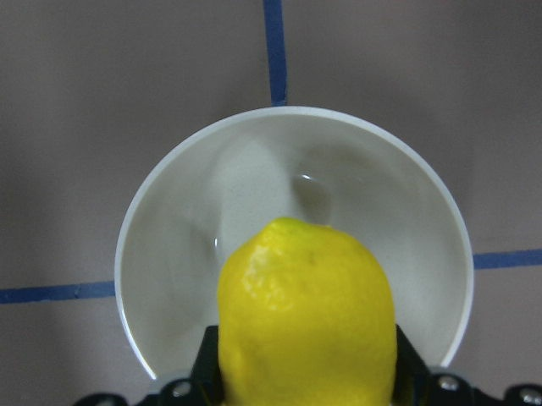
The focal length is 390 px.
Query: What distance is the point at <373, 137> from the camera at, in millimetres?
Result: Around 156 millimetres.
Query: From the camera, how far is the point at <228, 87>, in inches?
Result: Around 8.8 inches.
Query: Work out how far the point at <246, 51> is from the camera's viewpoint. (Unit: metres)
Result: Around 0.218 metres.
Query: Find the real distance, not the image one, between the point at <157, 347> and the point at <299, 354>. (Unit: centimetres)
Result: Around 8.4 centimetres.
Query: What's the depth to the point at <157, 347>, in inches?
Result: Around 7.2 inches.
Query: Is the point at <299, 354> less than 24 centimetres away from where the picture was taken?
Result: Yes.
